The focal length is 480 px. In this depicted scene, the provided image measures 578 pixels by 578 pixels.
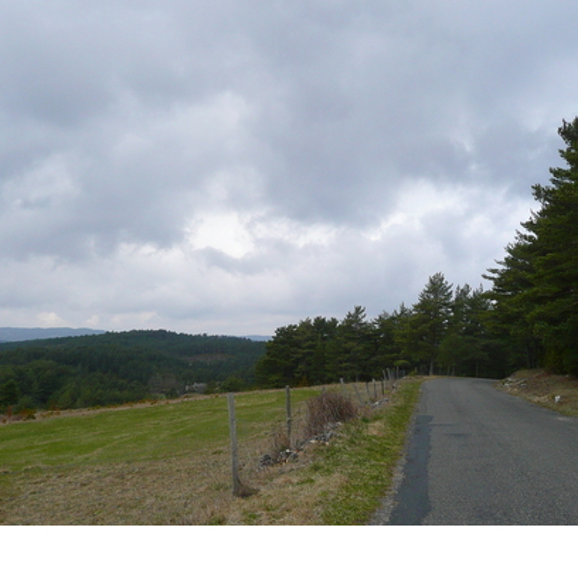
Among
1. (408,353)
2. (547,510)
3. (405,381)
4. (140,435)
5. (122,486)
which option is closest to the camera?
(547,510)

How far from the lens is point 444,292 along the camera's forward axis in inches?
2833

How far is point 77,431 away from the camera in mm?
27805

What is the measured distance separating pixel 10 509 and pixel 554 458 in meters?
12.7

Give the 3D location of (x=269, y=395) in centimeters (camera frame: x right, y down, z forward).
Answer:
(-142, 863, 4023)

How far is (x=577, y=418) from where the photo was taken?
16441mm

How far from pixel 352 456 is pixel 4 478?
12.1 meters

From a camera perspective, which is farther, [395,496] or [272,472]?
[272,472]

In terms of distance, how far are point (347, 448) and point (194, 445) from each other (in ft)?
32.0

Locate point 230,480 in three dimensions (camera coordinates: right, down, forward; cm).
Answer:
(-131, 439, 1165)

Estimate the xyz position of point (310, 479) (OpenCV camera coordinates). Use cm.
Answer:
(44, 344, 905)

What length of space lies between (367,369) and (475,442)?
68606mm

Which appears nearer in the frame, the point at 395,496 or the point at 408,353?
the point at 395,496

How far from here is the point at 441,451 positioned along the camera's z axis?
11655 mm

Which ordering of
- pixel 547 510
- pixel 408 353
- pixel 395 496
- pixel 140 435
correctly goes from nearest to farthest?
pixel 547 510, pixel 395 496, pixel 140 435, pixel 408 353

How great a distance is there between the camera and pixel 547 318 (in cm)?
2923

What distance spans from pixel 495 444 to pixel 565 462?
8.20 feet

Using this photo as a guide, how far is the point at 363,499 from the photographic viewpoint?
7708 millimetres

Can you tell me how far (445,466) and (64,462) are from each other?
1448 cm

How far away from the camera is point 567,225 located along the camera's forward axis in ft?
57.4

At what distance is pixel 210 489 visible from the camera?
11.2 metres

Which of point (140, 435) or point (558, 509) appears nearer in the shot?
point (558, 509)

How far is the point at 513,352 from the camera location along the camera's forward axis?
6158 centimetres
